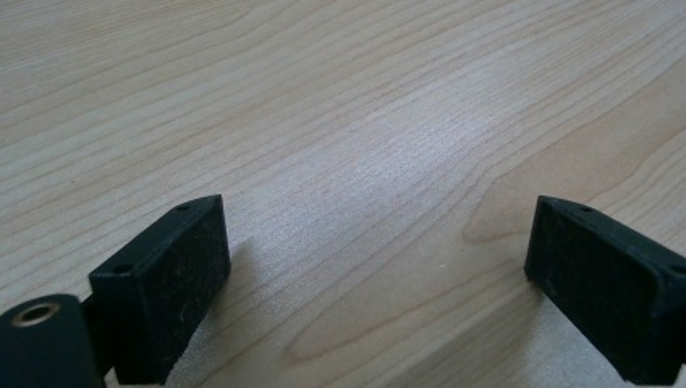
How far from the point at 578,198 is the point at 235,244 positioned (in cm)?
10.8

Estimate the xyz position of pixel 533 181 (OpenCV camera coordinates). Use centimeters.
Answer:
(6.2, -0.4, 11.4)

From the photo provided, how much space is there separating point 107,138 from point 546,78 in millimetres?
164

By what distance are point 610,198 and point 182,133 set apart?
0.475 feet

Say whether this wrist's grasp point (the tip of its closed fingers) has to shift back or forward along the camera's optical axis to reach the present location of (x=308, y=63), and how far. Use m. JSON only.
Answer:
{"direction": "forward", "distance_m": 0.026}

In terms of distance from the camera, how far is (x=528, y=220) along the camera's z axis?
108 mm

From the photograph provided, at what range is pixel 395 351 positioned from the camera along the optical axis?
0.299 ft

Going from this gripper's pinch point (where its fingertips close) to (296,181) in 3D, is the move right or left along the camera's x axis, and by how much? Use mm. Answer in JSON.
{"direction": "left", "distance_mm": 25}

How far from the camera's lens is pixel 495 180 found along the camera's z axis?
115mm

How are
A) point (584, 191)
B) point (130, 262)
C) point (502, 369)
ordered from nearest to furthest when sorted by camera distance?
point (130, 262) < point (502, 369) < point (584, 191)

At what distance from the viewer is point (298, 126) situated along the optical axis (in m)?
0.125

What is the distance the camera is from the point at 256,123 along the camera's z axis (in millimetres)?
125

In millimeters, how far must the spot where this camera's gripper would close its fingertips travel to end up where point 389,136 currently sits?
30

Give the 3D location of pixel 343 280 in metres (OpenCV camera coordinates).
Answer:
(0.000, 0.024, 0.100)

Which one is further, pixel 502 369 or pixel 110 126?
pixel 110 126

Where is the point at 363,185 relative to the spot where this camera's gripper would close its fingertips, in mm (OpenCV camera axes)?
(-3, -10, 0)

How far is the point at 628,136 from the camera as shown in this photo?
123 millimetres

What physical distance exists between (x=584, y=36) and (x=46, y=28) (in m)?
0.228

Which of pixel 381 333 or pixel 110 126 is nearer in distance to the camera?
pixel 381 333

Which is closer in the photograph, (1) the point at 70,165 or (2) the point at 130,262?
(2) the point at 130,262

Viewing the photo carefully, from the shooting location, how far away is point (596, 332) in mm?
69

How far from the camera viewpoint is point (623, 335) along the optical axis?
6.2 centimetres

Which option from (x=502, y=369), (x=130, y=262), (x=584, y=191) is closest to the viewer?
(x=130, y=262)

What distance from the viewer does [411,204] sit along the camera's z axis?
0.111 metres

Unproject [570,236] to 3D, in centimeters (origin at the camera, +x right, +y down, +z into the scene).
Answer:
(4.9, 0.9, 7.5)

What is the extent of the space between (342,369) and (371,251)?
3.3cm

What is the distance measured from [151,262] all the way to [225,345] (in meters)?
0.042
